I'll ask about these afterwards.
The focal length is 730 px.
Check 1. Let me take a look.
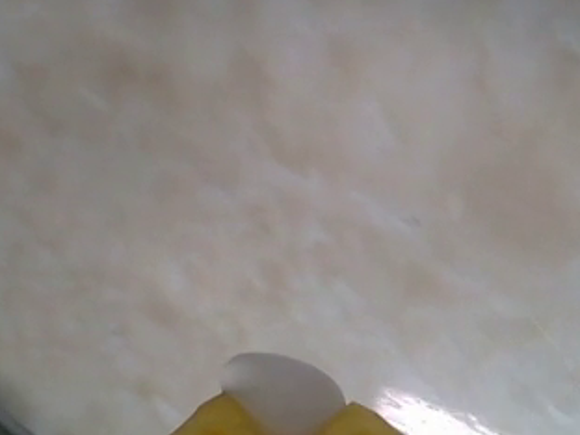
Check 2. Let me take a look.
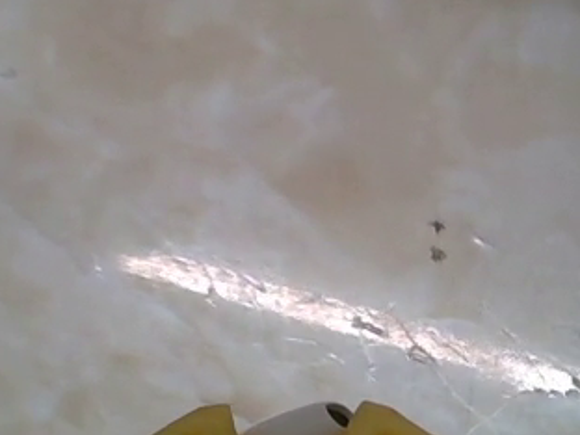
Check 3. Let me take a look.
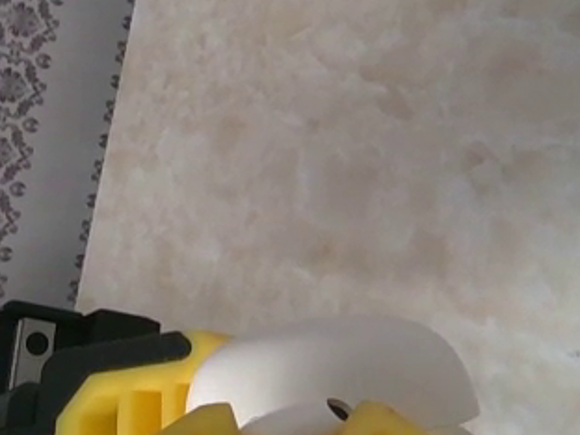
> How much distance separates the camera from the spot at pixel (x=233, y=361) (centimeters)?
11.1 centimeters.
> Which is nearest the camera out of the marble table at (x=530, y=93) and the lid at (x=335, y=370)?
The lid.
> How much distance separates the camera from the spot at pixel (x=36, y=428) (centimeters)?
15.6 centimeters.
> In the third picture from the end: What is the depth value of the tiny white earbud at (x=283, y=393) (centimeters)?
9.0 centimeters.
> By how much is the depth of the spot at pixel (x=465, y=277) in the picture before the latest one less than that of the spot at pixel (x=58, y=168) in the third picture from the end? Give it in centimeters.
16.4 centimeters.
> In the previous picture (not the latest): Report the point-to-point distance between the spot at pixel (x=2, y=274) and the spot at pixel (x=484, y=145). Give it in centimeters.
16.3 centimeters.
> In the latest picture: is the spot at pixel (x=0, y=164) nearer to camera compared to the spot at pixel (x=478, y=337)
Nope.
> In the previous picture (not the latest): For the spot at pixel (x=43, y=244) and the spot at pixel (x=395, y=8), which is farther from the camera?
The spot at pixel (x=43, y=244).
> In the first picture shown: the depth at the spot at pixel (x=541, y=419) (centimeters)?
23.2 centimeters.
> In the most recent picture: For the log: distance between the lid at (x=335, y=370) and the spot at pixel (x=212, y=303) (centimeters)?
42.4 centimeters.
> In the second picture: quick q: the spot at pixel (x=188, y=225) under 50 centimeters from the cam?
Yep.
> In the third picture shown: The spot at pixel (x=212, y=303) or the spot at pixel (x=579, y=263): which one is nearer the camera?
The spot at pixel (x=579, y=263).
